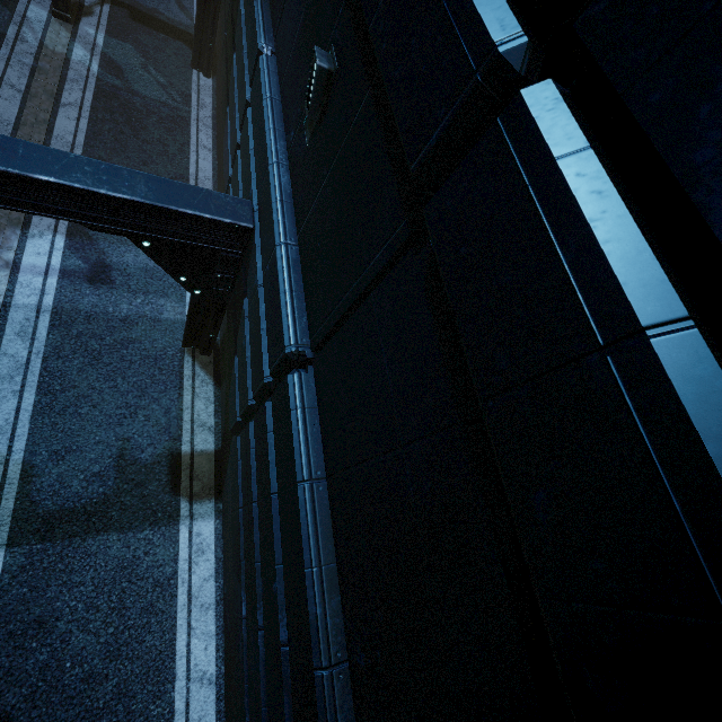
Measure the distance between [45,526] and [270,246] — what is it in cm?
694

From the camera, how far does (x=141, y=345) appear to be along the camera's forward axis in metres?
8.99

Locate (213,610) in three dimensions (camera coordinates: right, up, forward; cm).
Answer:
(-306, -520, 751)

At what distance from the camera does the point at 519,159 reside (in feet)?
4.96

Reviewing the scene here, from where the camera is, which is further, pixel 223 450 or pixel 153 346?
pixel 153 346

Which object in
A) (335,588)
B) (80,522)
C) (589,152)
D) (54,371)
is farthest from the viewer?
(54,371)

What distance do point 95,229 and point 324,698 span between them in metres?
6.72

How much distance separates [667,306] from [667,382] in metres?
0.24

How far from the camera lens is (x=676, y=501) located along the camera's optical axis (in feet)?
3.29

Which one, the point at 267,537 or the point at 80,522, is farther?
the point at 80,522

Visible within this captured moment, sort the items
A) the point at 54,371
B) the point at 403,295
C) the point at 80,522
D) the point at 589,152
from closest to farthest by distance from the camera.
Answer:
the point at 589,152
the point at 403,295
the point at 80,522
the point at 54,371

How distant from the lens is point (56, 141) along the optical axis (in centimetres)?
1018

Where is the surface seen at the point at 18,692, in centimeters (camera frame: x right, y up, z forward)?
(-559, -541, 590)

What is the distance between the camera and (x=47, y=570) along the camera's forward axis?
6.62 metres

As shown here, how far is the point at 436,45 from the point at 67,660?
32.4ft

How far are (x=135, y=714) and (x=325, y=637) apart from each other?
249 inches

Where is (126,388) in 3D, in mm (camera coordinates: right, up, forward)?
(-5476, -647, 8445)

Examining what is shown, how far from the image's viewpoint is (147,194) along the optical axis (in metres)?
5.15

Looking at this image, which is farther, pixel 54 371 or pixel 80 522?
pixel 54 371

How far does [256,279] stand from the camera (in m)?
5.57

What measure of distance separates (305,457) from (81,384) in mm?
7201

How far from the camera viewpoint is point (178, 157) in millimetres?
11969

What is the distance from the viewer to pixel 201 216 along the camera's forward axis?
546 cm
